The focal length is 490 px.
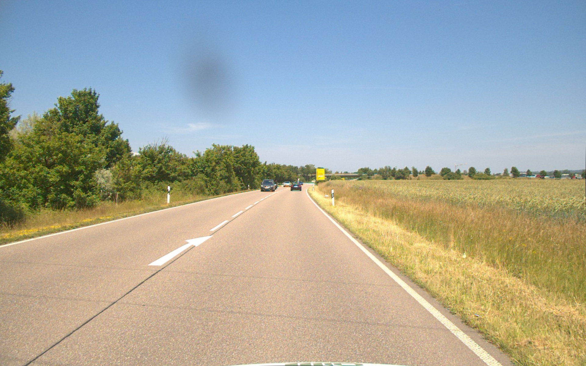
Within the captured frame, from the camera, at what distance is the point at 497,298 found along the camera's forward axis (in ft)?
21.0

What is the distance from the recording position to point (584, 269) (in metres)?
7.93

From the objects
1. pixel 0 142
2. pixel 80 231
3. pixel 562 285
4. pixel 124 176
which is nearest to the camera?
pixel 562 285

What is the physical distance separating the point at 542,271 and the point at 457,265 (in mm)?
1524

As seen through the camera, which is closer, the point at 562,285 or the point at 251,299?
the point at 251,299

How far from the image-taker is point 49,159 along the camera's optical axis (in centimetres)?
2390

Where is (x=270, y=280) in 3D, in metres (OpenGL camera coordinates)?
(-0.42, -1.47, -7.57)

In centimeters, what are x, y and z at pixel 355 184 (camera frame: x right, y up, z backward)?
(665, -44, -5698)

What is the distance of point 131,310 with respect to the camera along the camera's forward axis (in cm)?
569

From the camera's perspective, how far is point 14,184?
23330 mm

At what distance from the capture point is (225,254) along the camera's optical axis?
10125mm

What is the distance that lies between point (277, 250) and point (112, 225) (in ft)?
26.1

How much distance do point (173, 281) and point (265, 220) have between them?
11.5 m

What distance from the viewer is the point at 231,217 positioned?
20149 mm

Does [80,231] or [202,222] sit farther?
[202,222]

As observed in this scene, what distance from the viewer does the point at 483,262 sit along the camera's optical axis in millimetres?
10356

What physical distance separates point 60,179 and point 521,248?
2047cm

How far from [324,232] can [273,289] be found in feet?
25.8

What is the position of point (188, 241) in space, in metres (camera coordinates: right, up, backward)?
(-2.71, -1.45, -12.25)

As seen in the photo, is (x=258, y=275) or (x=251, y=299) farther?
(x=258, y=275)

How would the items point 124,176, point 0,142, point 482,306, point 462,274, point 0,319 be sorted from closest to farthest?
1. point 0,319
2. point 482,306
3. point 462,274
4. point 0,142
5. point 124,176

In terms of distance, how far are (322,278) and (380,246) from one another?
3.93 m

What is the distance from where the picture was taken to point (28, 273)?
25.6ft
